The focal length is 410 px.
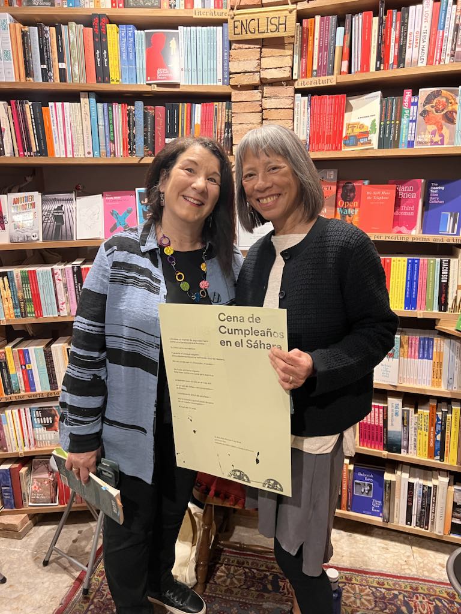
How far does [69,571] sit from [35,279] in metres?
1.41

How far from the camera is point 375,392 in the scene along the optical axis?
226cm

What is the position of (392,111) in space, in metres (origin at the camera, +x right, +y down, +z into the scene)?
(0.74, -0.90, 1.88)

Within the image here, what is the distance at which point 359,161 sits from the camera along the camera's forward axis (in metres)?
2.22

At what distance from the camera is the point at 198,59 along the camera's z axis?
1976 mm

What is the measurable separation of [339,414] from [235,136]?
1455mm

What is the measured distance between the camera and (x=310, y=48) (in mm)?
1928

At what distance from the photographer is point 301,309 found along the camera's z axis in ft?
3.53

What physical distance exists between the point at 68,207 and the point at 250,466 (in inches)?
62.2

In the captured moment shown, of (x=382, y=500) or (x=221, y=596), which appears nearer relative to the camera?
(x=221, y=596)

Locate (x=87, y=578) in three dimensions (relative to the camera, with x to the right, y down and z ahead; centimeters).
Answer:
(-63, 120, 182)

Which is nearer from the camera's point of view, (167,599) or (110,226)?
(167,599)

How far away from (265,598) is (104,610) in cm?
68

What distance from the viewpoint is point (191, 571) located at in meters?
1.84

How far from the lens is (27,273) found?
6.77 feet

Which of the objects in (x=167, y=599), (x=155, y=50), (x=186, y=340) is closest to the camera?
(x=186, y=340)

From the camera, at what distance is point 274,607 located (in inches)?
68.5

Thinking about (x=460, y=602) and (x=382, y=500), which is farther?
(x=382, y=500)

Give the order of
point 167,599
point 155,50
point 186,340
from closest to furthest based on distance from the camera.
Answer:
point 186,340, point 167,599, point 155,50

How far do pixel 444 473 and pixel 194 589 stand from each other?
4.44 feet

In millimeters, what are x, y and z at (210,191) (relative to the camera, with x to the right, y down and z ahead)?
(-59, -350, 1244)

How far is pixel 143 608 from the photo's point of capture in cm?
143

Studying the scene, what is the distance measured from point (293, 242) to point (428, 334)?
124 centimetres
